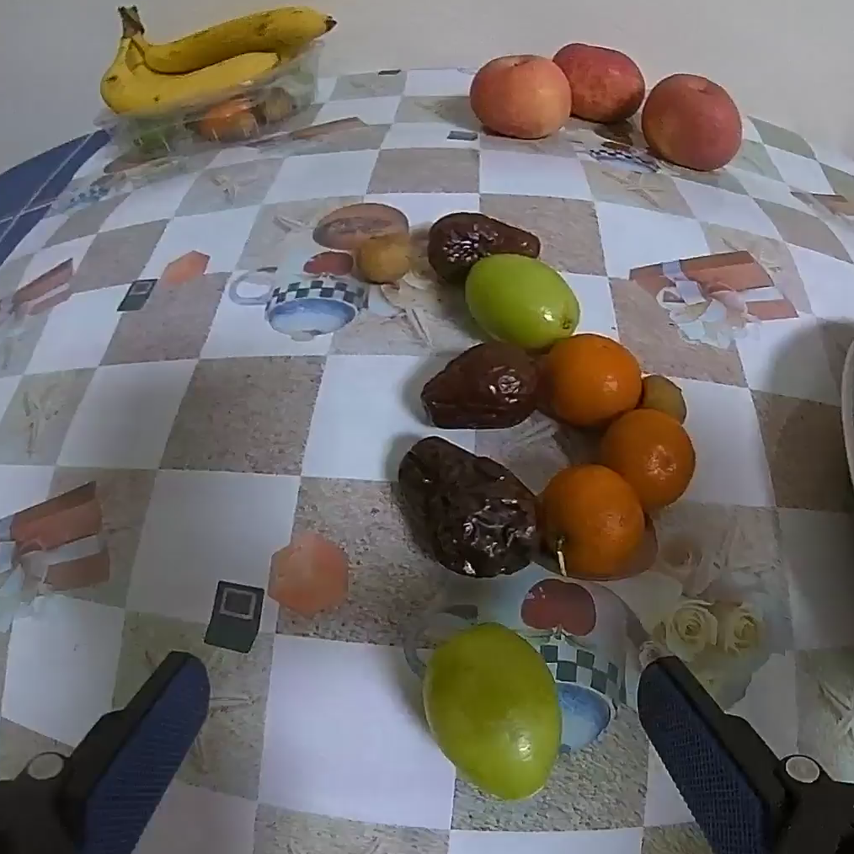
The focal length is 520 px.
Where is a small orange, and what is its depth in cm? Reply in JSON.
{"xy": [646, 445], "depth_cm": 16.3}
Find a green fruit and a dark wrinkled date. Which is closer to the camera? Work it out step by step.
Green fruit: pixel (492, 704), depth ≈ 13.3 cm
Dark wrinkled date: pixel (468, 509), depth ≈ 15.6 cm
Compare the depths: 13.3 < 15.6
Closer: green fruit
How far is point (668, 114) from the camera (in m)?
0.250
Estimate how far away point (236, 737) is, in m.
0.158
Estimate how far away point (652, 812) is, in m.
0.140
